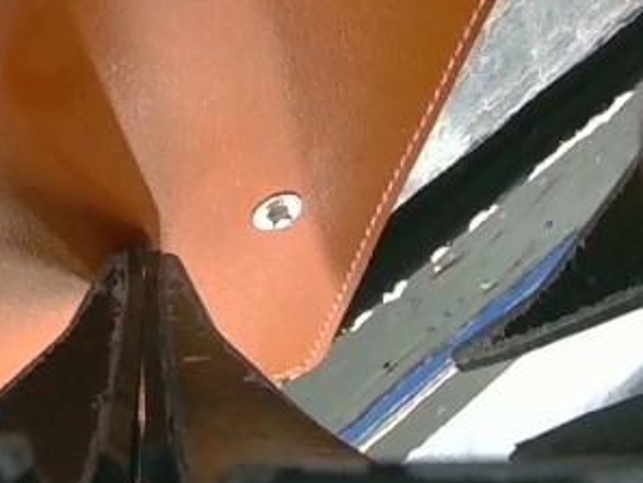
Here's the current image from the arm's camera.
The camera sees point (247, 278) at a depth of 167 mm.
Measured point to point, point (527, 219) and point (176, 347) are 212 mm apart.
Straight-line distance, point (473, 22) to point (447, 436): 256 mm.
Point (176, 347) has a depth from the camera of 102 mm.
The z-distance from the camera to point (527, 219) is 299 mm.
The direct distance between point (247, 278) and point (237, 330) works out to 15 mm.
